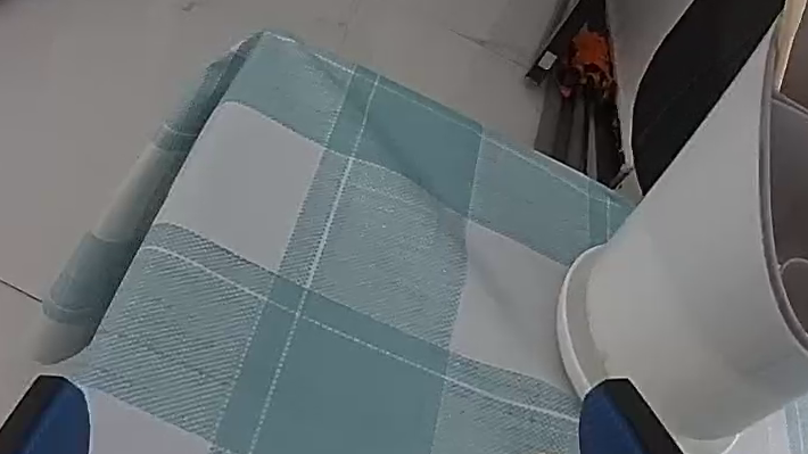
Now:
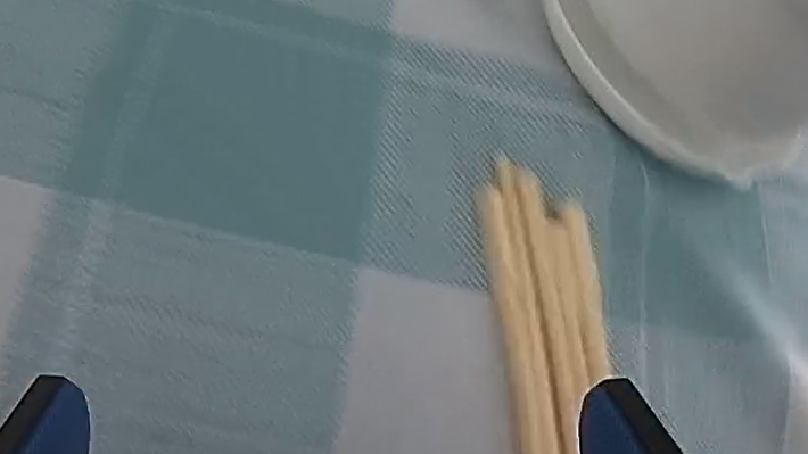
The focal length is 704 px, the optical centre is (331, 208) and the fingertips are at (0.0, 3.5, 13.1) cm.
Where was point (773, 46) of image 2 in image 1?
[720, 385]
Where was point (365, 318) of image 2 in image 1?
out of view
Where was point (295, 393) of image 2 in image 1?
out of view
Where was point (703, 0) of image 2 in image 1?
[674, 351]
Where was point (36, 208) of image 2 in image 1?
out of view
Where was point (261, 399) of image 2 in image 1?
out of view
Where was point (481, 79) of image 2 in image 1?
[510, 390]
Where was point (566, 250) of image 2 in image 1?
out of view
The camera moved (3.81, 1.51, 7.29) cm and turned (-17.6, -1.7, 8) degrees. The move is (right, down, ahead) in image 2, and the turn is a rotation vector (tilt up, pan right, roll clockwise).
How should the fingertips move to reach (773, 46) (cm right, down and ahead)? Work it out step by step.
Same point in image 1: (720, 385)
Lens distortion: too large to triangulate
Depth by eye ≈ 14.6 cm
Right of the camera ≈ 11.0 cm
Down from the camera ≈ -4.0 cm
Offset = (right, down, depth) - fingertips = (11.0, -4.0, 14.6) - (0.0, 3.5, 13.1) = (11.0, -7.5, 1.5) cm
Is that point where the fingertips would close? no
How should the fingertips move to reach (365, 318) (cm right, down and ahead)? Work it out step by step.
Same point in image 1: out of view, so can't triangulate
Depth by eye ≈ 15.9 cm
Right of the camera = (x - centre x) * depth / focal length = (365 - 331) * 15.9 / 704 = 0.8 cm
Down from the camera = (y - centre y) * depth / focal length = (318 - 208) * 15.9 / 704 = 2.5 cm
Offset = (right, down, depth) - fingertips = (0.8, 2.5, 15.9) - (0.0, 3.5, 13.1) = (0.8, -1.0, 2.8) cm
Is that point where the fingertips would close? no
